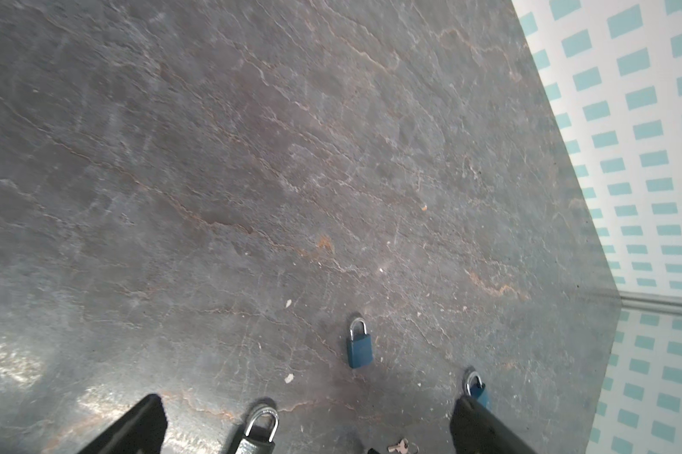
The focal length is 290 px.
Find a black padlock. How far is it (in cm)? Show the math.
Location: (251, 449)
Opposite edges: (236, 437), (272, 451)
Span in pixels = √((272 − 236)² + (451 − 437)²) = 39 px
Physical span ≈ 3.1 cm
Distance from the camera = focal length × physical span ÷ span in pixels = 290 × 3.1 ÷ 39 = 23.1 cm
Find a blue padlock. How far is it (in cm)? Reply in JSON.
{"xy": [359, 344], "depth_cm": 26.9}
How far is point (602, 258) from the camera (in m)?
0.634
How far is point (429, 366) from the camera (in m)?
0.338
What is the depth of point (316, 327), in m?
0.256
